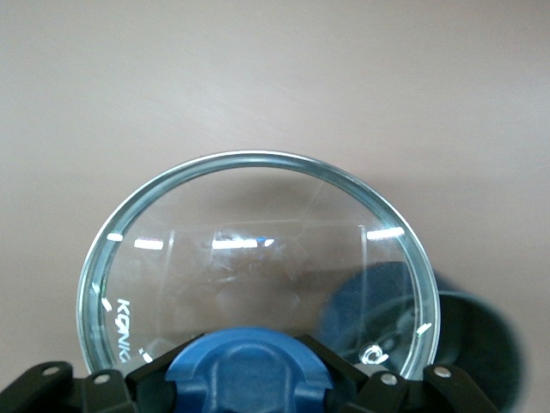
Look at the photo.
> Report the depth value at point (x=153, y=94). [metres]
0.285 m.
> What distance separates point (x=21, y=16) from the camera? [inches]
10.5 in.
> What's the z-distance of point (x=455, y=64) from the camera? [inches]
11.6 in.
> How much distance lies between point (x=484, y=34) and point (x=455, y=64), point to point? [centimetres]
3.3 cm.
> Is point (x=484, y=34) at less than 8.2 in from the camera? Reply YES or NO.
NO.
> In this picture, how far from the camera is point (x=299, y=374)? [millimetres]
110 mm.
